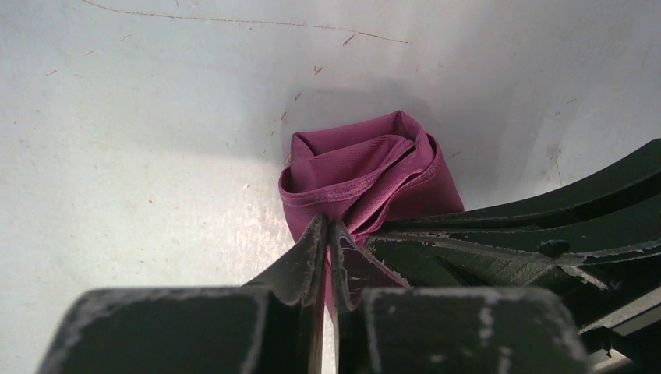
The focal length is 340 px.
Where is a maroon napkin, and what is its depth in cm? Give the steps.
Location: (365, 175)
Endpoints: (282, 200), (446, 164)
Span in the image = √((446 − 282)² + (200 − 164)²) = 168 px
Real span ≈ 7.7 cm
Distance = focal length × real span / span in the image = 340 × 7.7 / 168 = 15.6 cm
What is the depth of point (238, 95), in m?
0.155
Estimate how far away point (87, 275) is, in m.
0.179
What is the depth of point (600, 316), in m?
0.109
